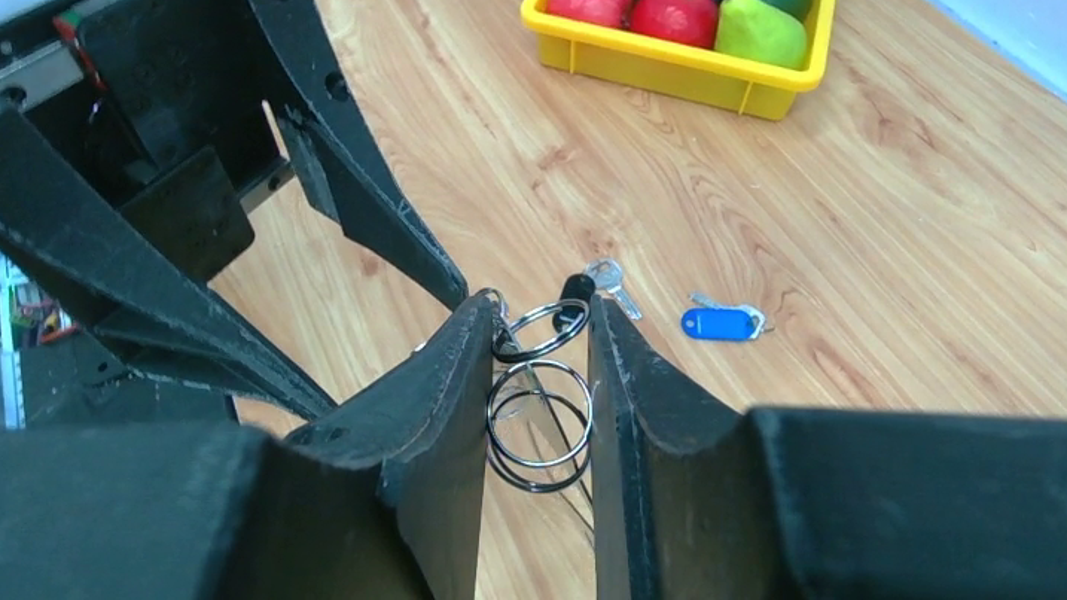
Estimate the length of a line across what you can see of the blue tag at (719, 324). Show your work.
Real span ≈ 5.0 cm
Endpoints: (680, 324), (755, 324)
Span in pixels = 755 - 680 = 75 px
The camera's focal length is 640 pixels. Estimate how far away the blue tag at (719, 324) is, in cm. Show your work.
Depth = focal length * real span / span in pixels = 640 * 5.0 / 75 = 42.7 cm
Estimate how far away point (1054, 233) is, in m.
0.48
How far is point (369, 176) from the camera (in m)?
0.20
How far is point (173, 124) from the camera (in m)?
0.18
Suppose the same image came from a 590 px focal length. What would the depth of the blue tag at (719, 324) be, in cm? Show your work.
Depth = focal length * real span / span in pixels = 590 * 5.0 / 75 = 39.3 cm
